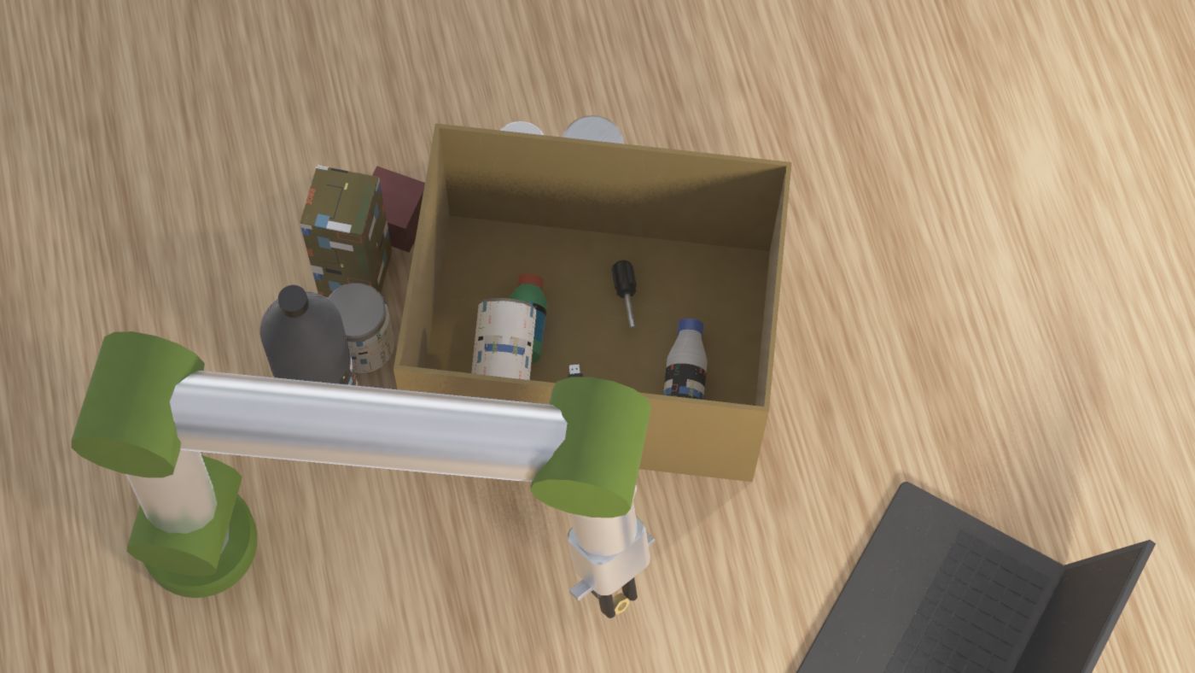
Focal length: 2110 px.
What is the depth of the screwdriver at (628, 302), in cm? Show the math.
Physical size ≈ 8.3 cm
Opposite edges: (621, 260), (632, 327)
Size in pixels = √((632 - 621)² + (327 - 260)²) = 68 px
Distance = focal length · physical size / size in pixels = 2110 · 8.3 / 68 = 257.5 cm
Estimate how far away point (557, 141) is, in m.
2.352
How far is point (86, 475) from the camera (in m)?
2.420
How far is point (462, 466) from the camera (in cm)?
201.9
